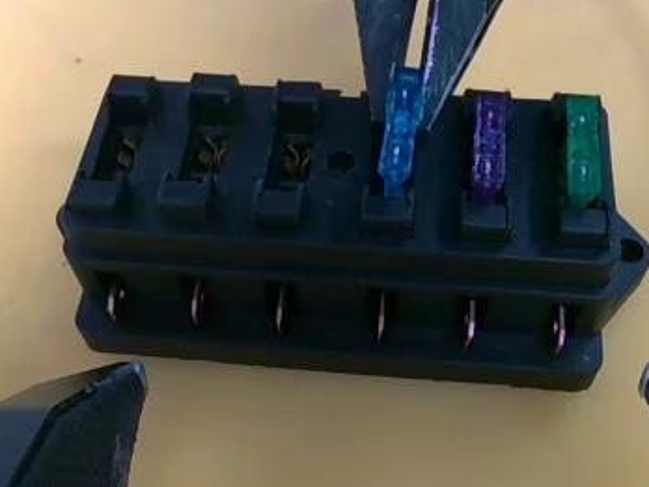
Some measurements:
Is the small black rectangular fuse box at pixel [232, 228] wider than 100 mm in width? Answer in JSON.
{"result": false}
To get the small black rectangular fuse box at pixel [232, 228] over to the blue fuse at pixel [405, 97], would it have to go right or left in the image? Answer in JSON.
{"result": "right"}
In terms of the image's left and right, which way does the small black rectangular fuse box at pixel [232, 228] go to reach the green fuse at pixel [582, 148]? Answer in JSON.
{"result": "right"}
